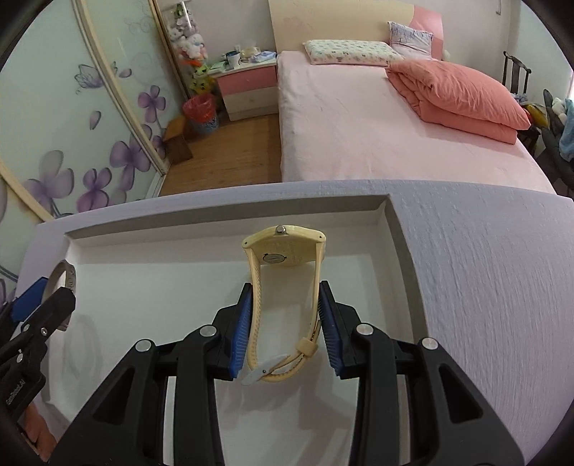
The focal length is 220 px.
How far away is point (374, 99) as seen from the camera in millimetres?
822

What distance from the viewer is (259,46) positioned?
1306 mm

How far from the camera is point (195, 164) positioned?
139.3 cm

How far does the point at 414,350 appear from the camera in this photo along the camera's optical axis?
0.062 meters

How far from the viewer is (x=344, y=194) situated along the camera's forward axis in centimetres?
13.7

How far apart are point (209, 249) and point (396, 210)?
0.133m

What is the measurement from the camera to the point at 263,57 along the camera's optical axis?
124.7 cm

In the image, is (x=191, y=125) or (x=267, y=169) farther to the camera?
(x=191, y=125)

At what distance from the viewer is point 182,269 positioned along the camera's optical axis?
0.155 metres

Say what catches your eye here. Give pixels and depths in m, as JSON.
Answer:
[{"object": "pale yellow plastic wristwatch", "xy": [285, 247], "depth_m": 0.125}]

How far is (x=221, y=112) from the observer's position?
167.3 cm

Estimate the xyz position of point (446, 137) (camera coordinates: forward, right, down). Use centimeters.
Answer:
(65.8, 64.8, -38.4)

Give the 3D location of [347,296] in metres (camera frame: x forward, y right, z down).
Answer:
(0.132, 0.038, 0.040)

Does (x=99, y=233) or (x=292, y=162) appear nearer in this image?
(x=99, y=233)

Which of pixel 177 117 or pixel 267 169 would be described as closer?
pixel 267 169

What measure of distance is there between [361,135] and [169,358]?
788mm

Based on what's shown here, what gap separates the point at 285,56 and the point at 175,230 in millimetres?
1681

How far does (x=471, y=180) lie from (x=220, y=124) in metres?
1.753
